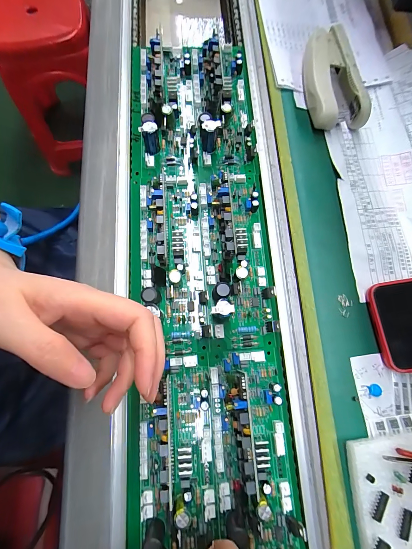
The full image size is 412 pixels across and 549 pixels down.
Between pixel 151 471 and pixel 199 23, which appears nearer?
pixel 151 471

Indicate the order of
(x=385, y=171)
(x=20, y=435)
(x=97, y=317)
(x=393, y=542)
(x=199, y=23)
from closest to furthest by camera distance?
(x=97, y=317)
(x=393, y=542)
(x=385, y=171)
(x=20, y=435)
(x=199, y=23)

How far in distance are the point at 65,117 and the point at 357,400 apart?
4.235 feet

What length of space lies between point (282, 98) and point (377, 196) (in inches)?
5.81

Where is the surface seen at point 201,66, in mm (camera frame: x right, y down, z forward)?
(-5, -238, 308)

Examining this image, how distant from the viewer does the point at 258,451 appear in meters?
0.229

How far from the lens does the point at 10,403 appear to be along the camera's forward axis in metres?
0.306

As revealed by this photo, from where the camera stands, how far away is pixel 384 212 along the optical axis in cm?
27.0

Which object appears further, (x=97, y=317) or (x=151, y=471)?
(x=151, y=471)

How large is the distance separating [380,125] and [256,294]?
0.798ft

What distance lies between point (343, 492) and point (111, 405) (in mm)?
189

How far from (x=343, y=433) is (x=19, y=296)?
0.250m

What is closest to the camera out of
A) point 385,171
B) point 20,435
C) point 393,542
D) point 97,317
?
point 97,317

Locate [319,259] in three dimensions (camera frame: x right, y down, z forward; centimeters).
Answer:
(10.5, -1.4, 24.9)

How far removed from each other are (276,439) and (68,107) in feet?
4.202

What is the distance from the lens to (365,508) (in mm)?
195

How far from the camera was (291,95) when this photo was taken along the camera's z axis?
300 mm

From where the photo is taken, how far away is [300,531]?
197 mm

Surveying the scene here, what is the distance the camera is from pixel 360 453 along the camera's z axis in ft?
0.668

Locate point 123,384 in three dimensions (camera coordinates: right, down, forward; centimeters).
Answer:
(-5.1, 6.8, 16.7)

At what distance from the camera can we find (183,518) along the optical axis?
0.193m

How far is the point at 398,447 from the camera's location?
206 mm

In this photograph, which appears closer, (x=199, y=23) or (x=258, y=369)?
(x=258, y=369)
